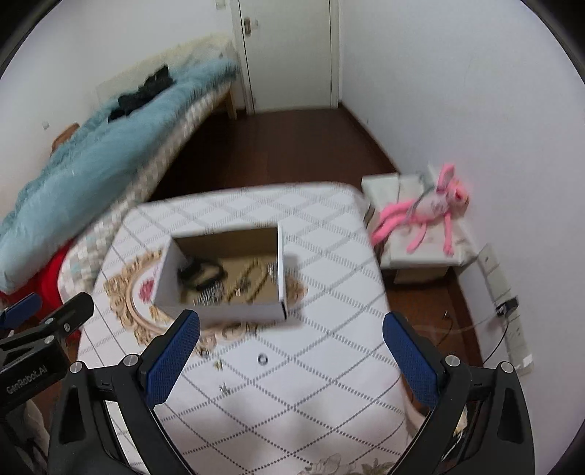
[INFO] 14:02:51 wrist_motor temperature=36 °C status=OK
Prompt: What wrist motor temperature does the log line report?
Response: 36 °C

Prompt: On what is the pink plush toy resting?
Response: The pink plush toy is resting on a white surface beside the patterned table.

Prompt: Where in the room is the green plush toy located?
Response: The plush toy in view is pink rather than green, and it is to the right of the patterned table.

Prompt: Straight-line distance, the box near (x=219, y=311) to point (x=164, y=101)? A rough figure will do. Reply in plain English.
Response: Point (x=164, y=101) lies at a distance from the box near (x=219, y=311) of about 1027 millimeters.

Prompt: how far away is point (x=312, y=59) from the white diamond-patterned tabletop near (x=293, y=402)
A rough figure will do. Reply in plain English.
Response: The segment joining the white diamond-patterned tabletop near (x=293, y=402) and point (x=312, y=59) has a length of 2317 millimeters.

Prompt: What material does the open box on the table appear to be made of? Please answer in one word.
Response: Cardboard

